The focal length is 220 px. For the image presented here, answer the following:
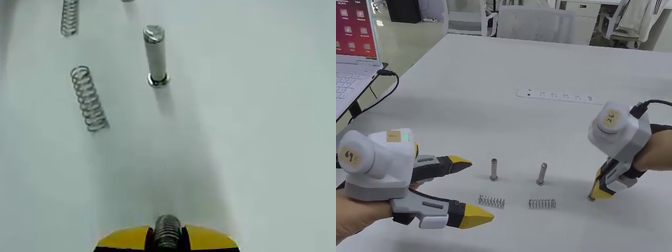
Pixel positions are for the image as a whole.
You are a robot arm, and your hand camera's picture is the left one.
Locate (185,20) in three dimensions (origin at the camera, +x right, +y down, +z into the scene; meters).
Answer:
(0.016, -0.094, 0.176)

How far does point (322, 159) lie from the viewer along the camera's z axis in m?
0.144

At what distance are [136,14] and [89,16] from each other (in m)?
0.048

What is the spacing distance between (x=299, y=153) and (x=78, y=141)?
171 mm

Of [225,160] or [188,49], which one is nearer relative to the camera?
[225,160]

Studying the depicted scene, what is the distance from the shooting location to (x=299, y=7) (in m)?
0.185

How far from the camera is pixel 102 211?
13.8 centimetres

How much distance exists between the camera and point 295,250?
12.7cm

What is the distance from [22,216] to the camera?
5.34 inches

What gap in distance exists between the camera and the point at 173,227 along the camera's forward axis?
4.59 inches

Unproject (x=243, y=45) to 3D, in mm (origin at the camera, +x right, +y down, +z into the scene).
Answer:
(65, -70, 170)

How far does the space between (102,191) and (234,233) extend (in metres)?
0.099

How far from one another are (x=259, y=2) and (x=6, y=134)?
0.912ft

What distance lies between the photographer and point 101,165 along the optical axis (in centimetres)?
14.6

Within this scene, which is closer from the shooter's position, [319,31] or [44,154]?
[44,154]

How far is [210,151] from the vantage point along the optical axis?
0.485ft

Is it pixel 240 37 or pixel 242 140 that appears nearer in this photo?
pixel 242 140
